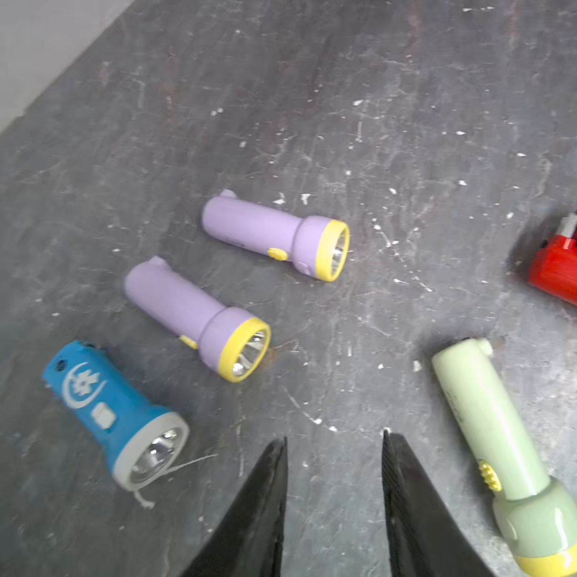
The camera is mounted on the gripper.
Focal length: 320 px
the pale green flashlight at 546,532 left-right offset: 11.5 cm to the right
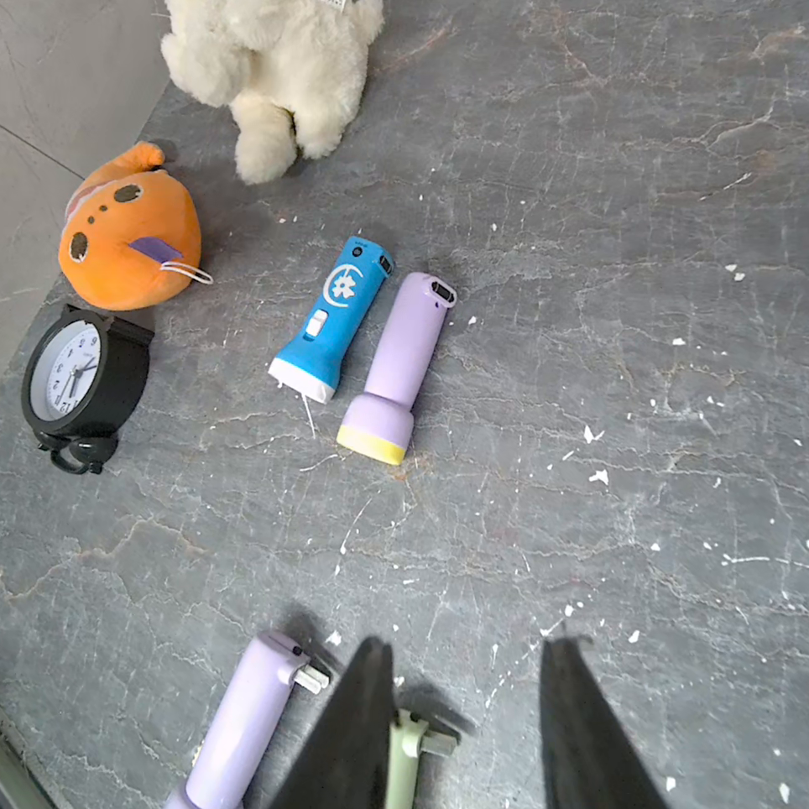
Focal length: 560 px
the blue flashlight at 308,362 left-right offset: 11.5 cm to the left
